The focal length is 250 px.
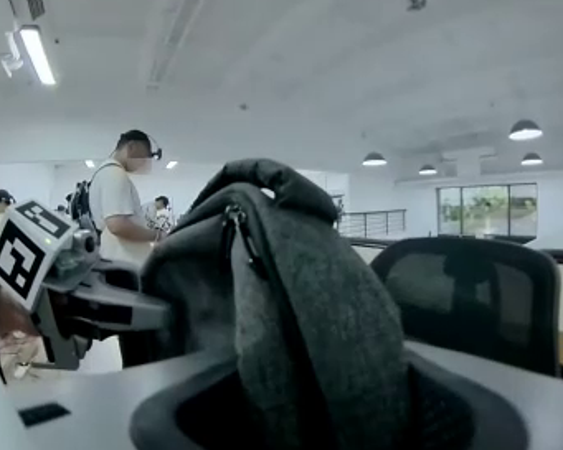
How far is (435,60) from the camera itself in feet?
9.468

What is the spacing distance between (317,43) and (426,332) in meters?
3.846

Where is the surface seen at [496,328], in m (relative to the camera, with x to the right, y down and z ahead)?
(0.251, 0.132, 0.219)

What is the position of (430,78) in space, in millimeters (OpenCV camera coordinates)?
(2454, -2547, 3348)

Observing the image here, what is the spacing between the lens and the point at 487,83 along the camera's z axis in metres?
2.986

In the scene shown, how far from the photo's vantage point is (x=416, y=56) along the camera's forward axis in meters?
2.918

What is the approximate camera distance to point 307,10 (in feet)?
7.804

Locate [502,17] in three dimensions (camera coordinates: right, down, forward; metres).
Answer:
(2.549, -2.570, 1.680)

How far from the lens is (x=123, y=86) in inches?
147.33

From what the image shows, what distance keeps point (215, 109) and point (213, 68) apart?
2.868ft

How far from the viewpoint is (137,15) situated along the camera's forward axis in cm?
222.5

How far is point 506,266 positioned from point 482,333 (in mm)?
93

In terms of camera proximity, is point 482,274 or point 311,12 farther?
point 311,12

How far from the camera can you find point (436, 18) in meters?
2.106

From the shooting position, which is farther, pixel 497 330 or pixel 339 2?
pixel 339 2

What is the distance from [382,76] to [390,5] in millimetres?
1578

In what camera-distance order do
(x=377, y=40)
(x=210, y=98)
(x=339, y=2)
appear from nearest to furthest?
(x=339, y=2)
(x=377, y=40)
(x=210, y=98)

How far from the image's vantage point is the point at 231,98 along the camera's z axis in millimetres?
4502

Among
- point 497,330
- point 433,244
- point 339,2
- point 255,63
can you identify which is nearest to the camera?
point 497,330

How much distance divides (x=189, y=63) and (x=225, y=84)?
0.877 metres

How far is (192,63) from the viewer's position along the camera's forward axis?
3.487m

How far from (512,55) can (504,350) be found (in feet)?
14.858

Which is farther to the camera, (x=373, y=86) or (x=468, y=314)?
(x=373, y=86)
